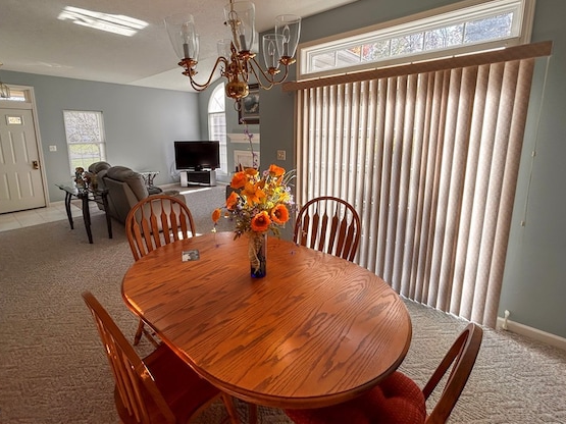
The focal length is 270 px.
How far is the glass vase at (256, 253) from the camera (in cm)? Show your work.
Endpoints: (257, 233), (257, 278)
Real span ≈ 22.5 cm
Span in pixels = 278 - 233 = 45 px
Distance = focal length × real span / span in pixels = 270 × 22.5 / 45 = 135.0 cm
